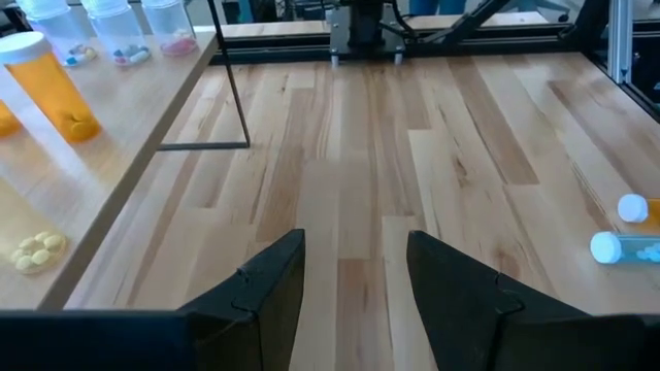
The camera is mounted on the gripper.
**Treating the picture as a map oriented with south at the top, which is further south: the light blue-white cap located at column 605, row 243 or the white-capped bottle located at column 122, row 25? Answer in JSON.**
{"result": "the white-capped bottle"}

**To widen the gap between the light blue-white cap located at column 605, row 243 and the white-capped bottle located at column 122, row 25 by nudging only the white-capped bottle located at column 122, row 25, which side of the white-capped bottle located at column 122, row 25 do you touch, left or right, in the camera's view? Answer in JSON.**
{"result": "right"}

**If a pointer landed on the white-capped bottle located at column 122, row 25 when it was meant for the light blue-white cap located at column 605, row 243, which direction would correct it, right or left? Answer in JSON.**
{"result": "right"}

**If this picture were rotated 90 degrees clockwise, which of the light blue-white cap located at column 605, row 243 or the white-capped bottle located at column 122, row 25 would be further left? Answer in JSON.**
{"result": "the light blue-white cap"}

